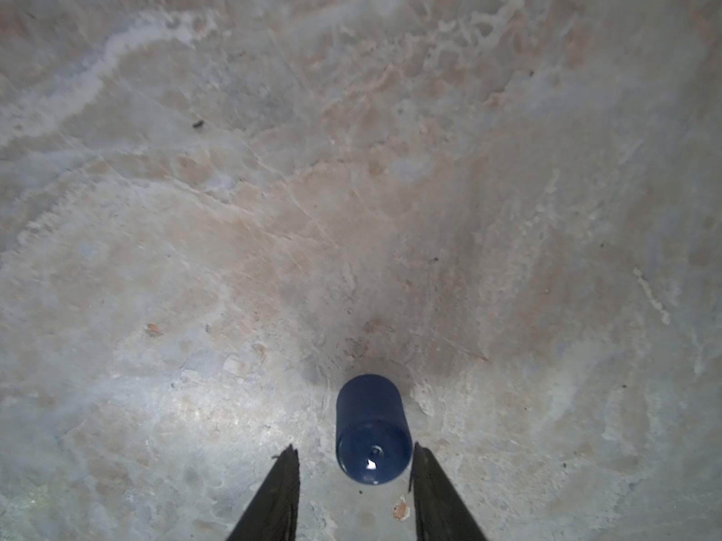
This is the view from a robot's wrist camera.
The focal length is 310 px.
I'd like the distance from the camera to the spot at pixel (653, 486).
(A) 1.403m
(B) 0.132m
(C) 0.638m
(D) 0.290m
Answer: (B)
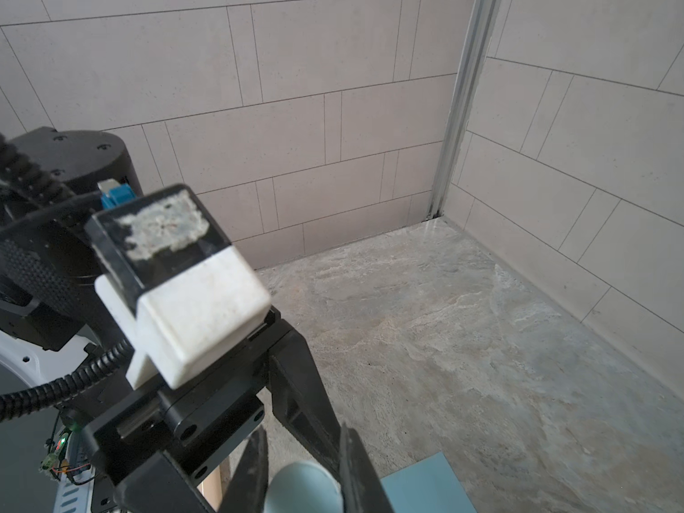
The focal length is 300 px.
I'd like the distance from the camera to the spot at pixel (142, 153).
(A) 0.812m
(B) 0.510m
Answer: (B)
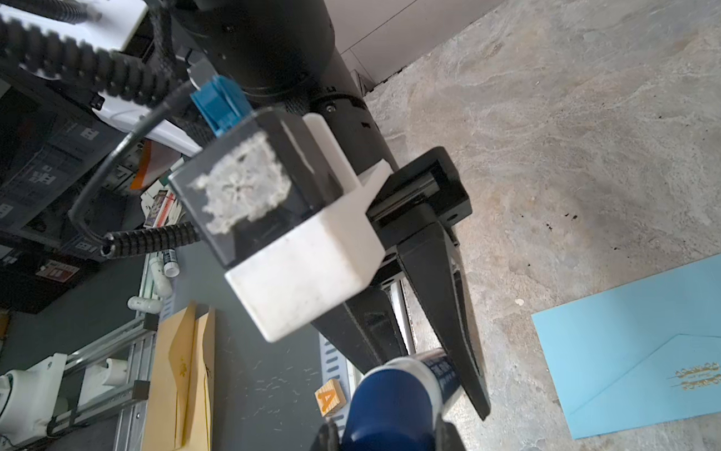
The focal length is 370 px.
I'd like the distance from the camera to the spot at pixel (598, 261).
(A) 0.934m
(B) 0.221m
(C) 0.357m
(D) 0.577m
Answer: (C)
